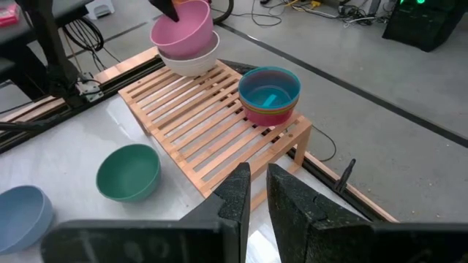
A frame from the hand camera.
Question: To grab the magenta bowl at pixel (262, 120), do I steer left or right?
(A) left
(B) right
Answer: B

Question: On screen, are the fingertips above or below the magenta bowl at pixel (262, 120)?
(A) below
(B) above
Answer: A

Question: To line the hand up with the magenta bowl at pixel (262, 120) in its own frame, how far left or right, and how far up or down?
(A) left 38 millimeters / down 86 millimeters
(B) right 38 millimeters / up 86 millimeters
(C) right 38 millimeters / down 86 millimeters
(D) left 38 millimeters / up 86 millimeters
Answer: C

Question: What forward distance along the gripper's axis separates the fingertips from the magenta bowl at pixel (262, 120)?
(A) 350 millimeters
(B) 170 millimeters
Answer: A

